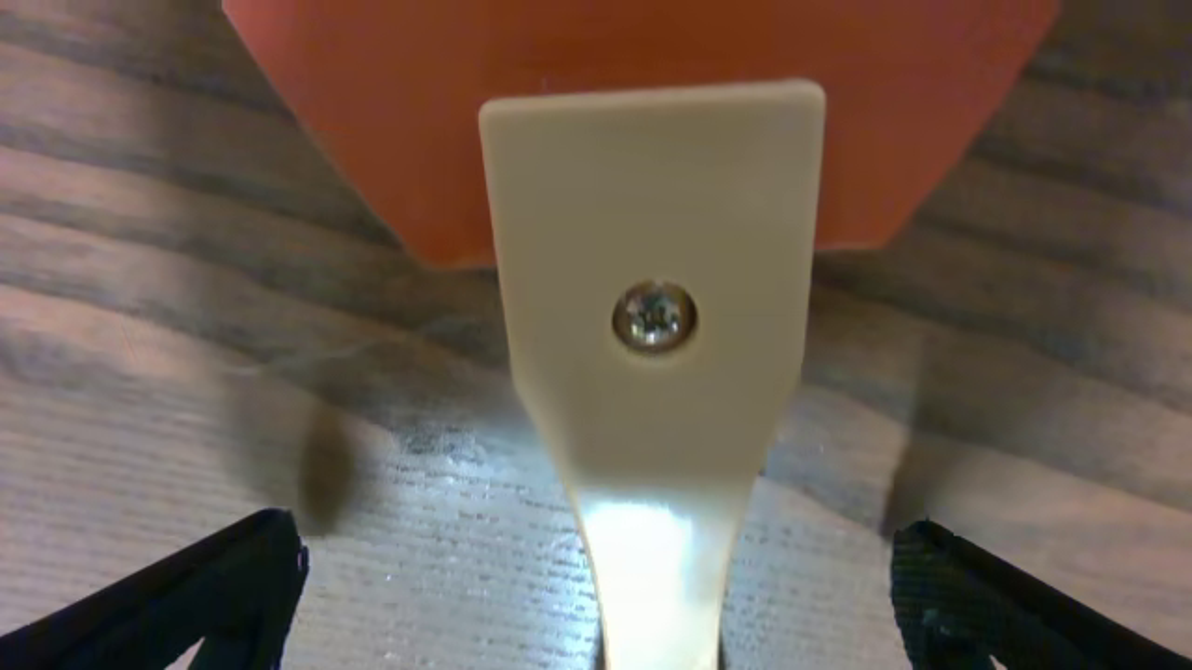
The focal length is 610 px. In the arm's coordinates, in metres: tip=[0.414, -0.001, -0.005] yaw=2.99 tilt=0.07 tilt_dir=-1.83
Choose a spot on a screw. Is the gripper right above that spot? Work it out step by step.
Screw: pixel (652, 317)
Where the gripper would land: (594, 551)
Gap right in the image ≈ 0.007 m
Gap up in the image ≈ 0.043 m
Image right, in the arm's axes = (cos(yaw), sin(yaw)) = (cos(2.99), sin(2.99)) = (-0.989, 0.151)
Image up, in the arm's axes = (-sin(yaw), cos(yaw)) = (-0.151, -0.989)
Move = gap right · image right + gap up · image up = 0.007 · (-0.989, 0.151) + 0.043 · (-0.151, -0.989) = (-0.013, -0.041) m
Goal = tip + move = (0.414, -0.001) + (-0.013, -0.041) = (0.401, -0.042) m
Length of the move = √((-0.013)² + (-0.041)²) = 0.043 m
Lined up (within 0.02 m)? 0.043 ≥ 0.02, so no
